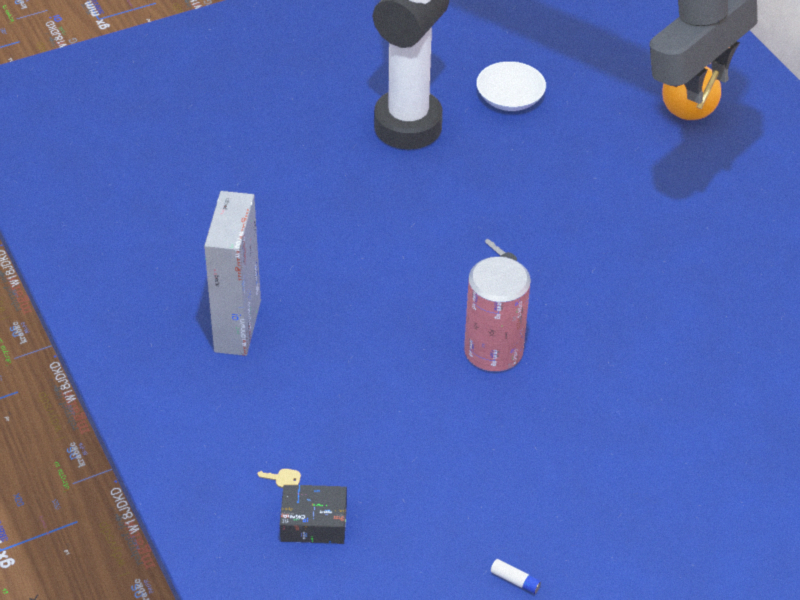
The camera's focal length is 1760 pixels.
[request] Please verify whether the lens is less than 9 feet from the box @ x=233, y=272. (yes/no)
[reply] Yes.
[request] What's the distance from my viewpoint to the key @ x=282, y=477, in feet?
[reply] 6.0
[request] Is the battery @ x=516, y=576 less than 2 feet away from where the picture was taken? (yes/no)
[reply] No.
